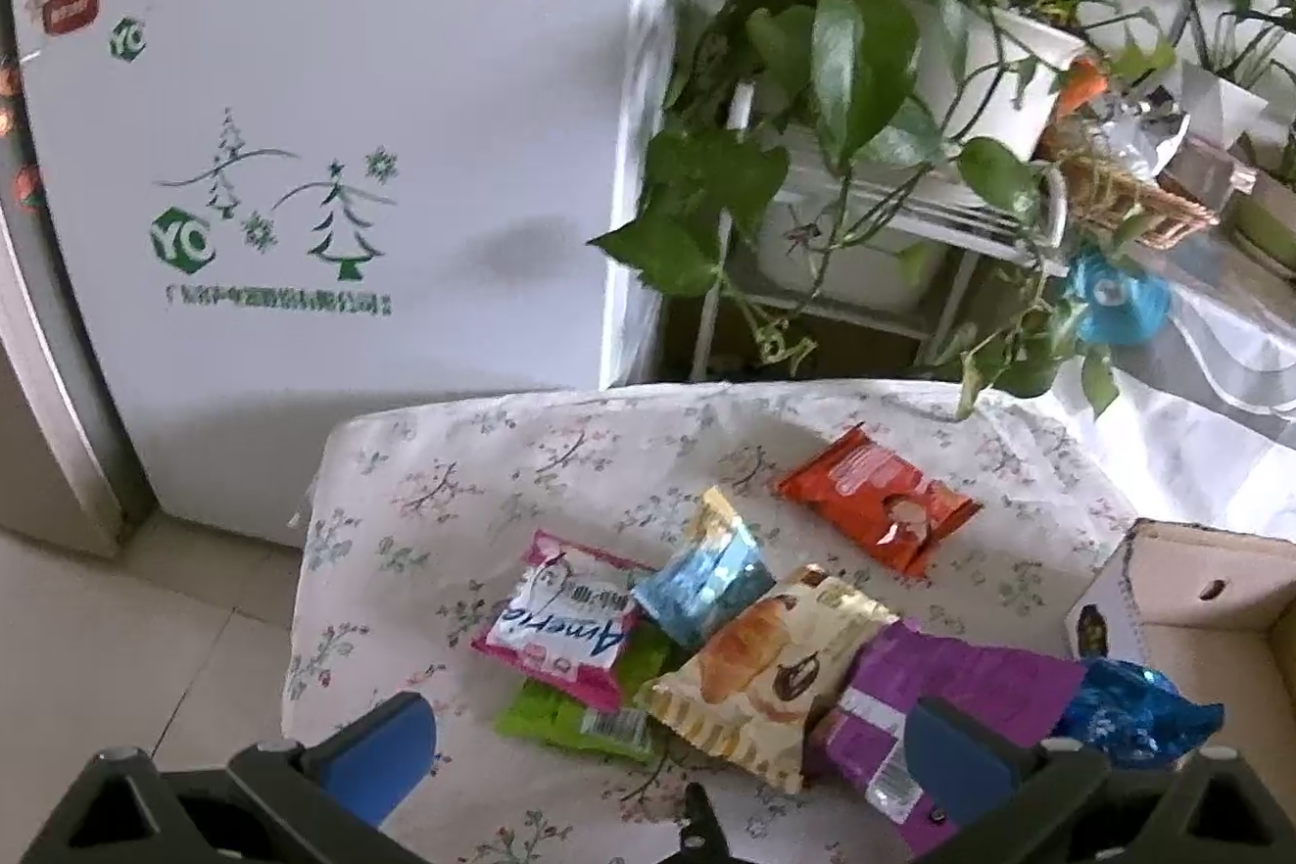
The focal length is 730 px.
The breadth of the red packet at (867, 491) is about nine centimetres.
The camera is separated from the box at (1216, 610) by thirty-six centimetres.
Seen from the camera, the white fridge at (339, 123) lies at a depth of thirty-six centimetres.
